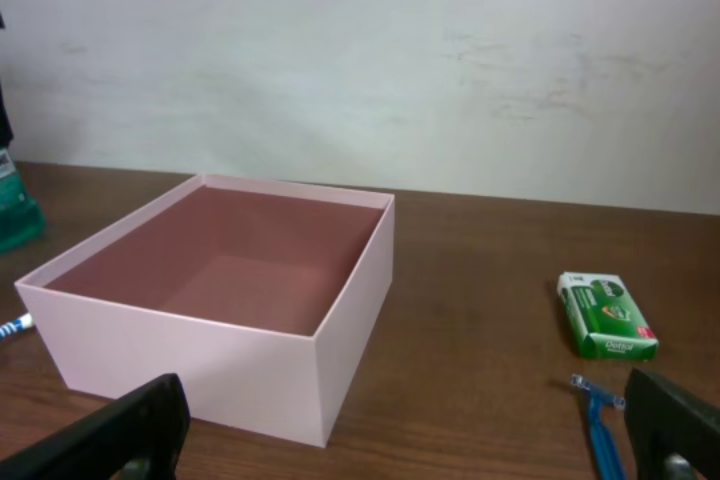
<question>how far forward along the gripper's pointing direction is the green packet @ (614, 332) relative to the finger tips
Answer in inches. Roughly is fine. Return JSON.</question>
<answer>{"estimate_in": 8}</answer>
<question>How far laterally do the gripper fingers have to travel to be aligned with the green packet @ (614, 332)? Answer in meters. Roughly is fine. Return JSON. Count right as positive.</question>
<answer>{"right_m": 0.17}</answer>
